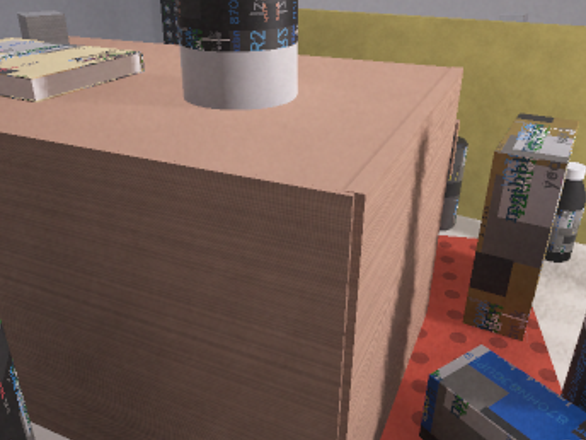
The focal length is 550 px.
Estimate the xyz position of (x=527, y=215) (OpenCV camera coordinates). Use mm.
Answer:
(226, -4, 535)

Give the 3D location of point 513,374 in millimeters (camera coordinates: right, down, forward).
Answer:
(177, 124, 446)

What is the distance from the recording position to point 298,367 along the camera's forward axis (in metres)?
0.317

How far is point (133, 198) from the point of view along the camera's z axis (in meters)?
0.314

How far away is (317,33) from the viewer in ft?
3.368

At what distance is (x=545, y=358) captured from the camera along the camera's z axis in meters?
0.568

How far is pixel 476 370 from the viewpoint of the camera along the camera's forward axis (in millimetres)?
448

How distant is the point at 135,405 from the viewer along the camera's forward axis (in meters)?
0.402

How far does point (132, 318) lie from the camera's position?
1.185 ft

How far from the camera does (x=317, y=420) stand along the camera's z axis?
1.080ft

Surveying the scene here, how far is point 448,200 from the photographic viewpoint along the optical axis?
0.786m

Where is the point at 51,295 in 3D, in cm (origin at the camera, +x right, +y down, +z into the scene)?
(-17.4, 5.5, 38.8)
